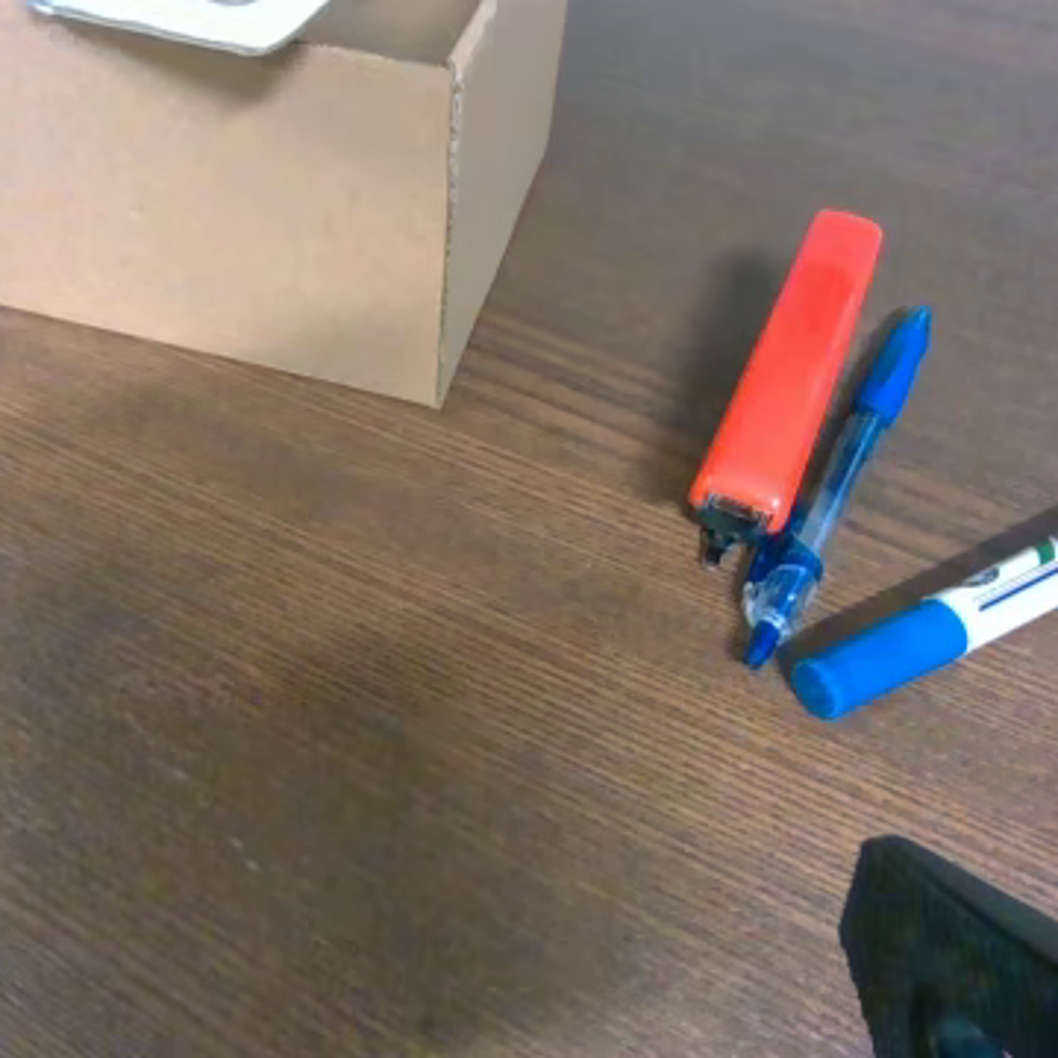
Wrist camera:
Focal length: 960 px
width of the orange marker = 2 centimeters
lens-to-orange marker distance = 22 centimeters
